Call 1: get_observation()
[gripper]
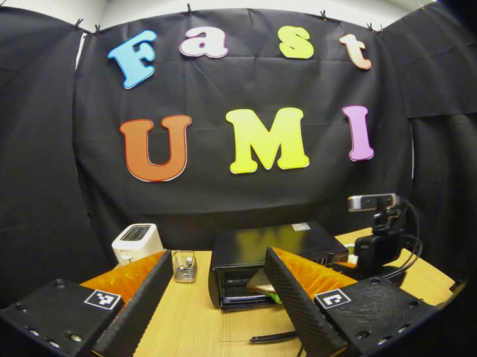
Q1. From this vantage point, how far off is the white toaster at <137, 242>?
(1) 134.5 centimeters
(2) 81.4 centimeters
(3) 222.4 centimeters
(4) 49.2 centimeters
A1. (4) 49.2 centimeters

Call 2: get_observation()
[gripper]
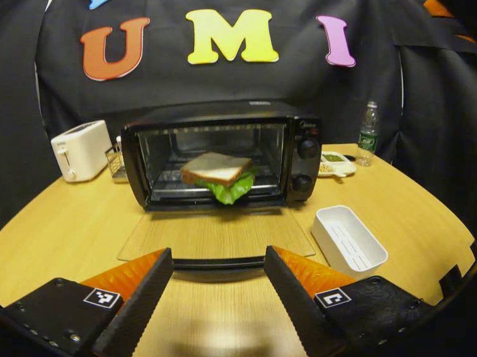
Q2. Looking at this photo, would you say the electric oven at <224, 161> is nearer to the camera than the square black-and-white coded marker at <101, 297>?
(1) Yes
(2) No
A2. (2) No

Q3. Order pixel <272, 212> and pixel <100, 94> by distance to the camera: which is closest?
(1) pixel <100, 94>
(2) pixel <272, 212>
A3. (2) pixel <272, 212>

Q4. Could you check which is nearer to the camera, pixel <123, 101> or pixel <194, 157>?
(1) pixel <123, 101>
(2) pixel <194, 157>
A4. (2) pixel <194, 157>

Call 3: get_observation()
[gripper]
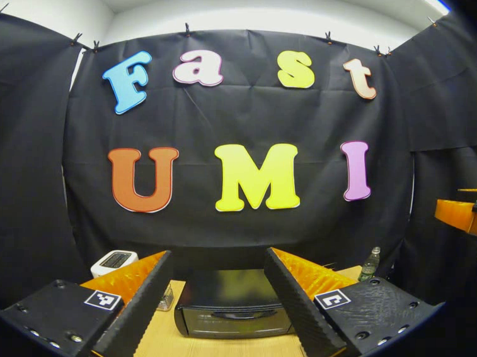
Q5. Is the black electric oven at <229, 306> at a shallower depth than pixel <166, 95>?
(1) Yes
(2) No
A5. (1) Yes

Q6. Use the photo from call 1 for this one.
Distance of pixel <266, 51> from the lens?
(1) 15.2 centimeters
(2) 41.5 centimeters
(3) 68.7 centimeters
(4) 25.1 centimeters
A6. (3) 68.7 centimeters

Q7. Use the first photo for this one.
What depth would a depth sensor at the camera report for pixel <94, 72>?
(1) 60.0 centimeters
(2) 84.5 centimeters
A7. (1) 60.0 centimeters

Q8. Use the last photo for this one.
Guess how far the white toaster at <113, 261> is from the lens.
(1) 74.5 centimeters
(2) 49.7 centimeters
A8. (2) 49.7 centimeters

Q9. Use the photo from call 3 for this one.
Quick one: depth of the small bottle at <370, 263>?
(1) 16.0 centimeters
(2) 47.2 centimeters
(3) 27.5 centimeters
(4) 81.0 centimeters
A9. (2) 47.2 centimeters

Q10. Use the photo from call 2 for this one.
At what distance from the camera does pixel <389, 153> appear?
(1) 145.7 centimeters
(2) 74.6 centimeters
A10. (2) 74.6 centimeters

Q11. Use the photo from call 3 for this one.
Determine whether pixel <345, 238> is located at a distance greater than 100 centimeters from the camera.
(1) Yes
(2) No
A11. (2) No

